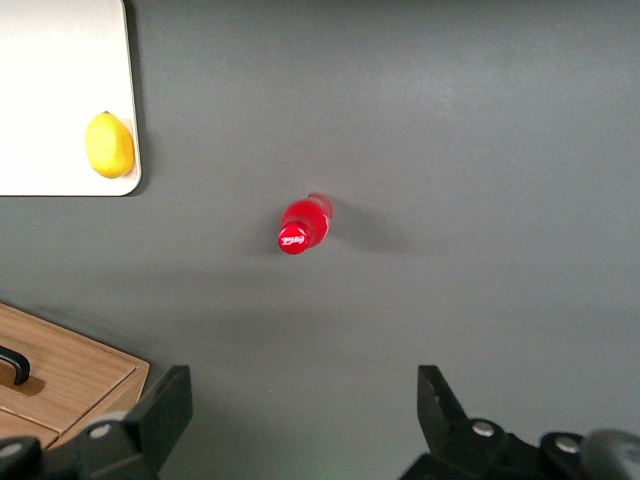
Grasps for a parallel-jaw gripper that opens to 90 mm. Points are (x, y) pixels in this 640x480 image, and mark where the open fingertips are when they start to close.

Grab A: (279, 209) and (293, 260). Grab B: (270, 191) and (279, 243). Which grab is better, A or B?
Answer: A

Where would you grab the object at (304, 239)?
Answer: [[277, 213], [327, 245]]

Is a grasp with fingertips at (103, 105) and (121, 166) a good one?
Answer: No

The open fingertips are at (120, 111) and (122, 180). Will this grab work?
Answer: Yes

